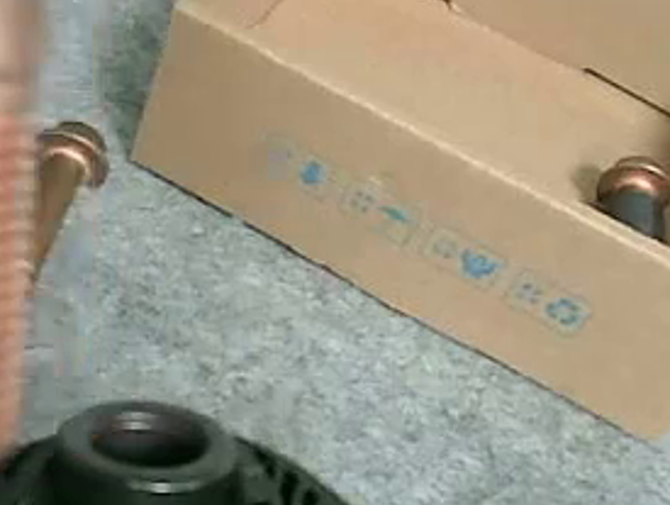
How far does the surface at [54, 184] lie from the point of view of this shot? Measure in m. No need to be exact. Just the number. 0.26
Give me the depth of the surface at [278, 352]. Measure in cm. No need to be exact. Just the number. 26
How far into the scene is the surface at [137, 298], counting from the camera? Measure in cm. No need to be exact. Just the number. 26
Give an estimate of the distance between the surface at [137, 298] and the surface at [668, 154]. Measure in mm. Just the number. 201
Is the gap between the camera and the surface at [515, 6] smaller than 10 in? No
